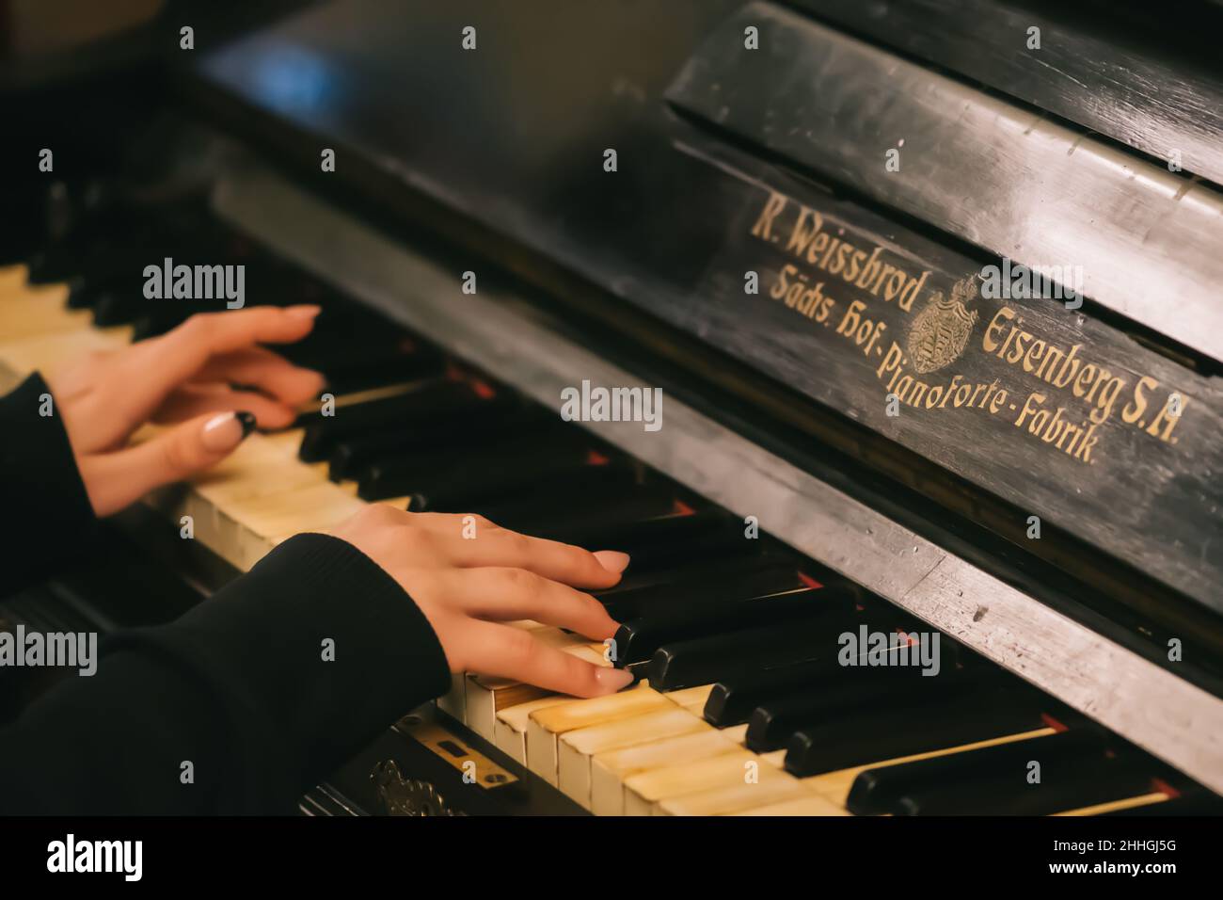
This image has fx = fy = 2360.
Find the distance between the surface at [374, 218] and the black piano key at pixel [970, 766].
approximately 42.8 cm
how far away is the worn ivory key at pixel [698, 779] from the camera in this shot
approximately 70.1 cm
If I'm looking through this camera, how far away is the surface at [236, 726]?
approximately 69.8 cm
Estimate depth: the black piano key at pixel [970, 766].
approximately 70.2 cm
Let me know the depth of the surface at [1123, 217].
approximately 75.8 cm
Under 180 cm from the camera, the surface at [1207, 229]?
yes
